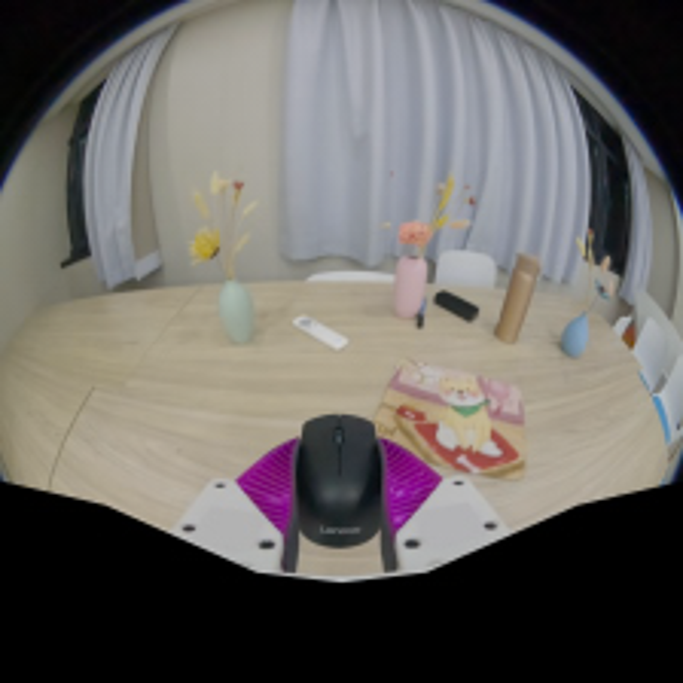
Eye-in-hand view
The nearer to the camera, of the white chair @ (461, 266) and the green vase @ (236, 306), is the green vase.
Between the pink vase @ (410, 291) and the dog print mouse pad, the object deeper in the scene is the pink vase.
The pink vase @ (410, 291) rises 14.3 centimetres from the table.
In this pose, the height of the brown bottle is 21.3 centimetres.
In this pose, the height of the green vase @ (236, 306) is 13.0 centimetres.
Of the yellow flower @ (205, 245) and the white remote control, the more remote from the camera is the white remote control.
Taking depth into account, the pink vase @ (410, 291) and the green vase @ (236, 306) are 36.9 centimetres apart.
